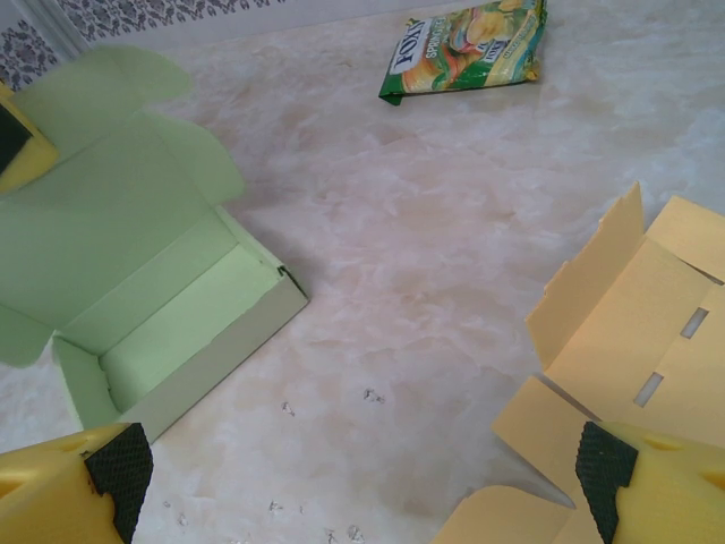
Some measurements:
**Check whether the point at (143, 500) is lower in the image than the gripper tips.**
yep

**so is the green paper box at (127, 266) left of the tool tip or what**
yep

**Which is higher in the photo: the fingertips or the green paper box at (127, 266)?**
the green paper box at (127, 266)

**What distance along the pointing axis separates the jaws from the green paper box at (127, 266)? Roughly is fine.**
22 centimeters

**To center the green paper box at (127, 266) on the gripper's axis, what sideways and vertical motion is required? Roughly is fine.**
left 17 centimeters / down 6 centimeters

